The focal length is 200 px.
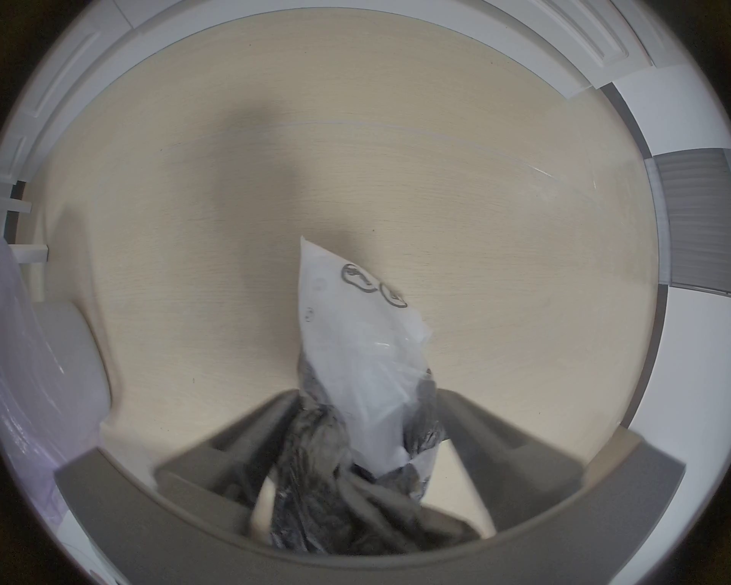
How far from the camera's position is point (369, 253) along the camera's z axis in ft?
0.511

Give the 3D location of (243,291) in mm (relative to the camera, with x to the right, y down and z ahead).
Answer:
(-97, -2, 142)

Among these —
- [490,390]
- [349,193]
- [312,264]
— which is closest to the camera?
[312,264]

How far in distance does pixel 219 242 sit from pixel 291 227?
62 mm

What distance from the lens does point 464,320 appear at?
0.582 feet

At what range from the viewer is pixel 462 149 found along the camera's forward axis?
0.160m

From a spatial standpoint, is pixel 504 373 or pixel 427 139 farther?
pixel 504 373

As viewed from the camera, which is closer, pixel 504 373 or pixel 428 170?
pixel 428 170

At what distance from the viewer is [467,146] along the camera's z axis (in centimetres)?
16.1

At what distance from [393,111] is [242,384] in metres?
0.288

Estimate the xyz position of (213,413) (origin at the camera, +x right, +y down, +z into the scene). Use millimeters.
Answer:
(-150, 119, 146)

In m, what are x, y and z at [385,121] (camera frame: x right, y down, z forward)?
(0.019, -0.158, 0.145)

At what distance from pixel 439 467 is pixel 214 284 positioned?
0.335m

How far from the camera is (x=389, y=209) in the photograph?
6.09 inches

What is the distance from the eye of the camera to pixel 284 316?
5.88 inches

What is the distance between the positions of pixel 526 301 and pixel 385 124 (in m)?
0.241

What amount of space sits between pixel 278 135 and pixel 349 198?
0.285ft

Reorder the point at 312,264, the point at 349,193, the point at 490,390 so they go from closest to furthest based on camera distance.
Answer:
the point at 312,264 → the point at 349,193 → the point at 490,390

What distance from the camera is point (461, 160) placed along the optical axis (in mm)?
161

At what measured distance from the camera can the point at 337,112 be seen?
13.7 cm

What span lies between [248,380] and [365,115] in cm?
26.0

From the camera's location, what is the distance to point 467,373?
0.187m

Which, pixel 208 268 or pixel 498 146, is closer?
pixel 208 268
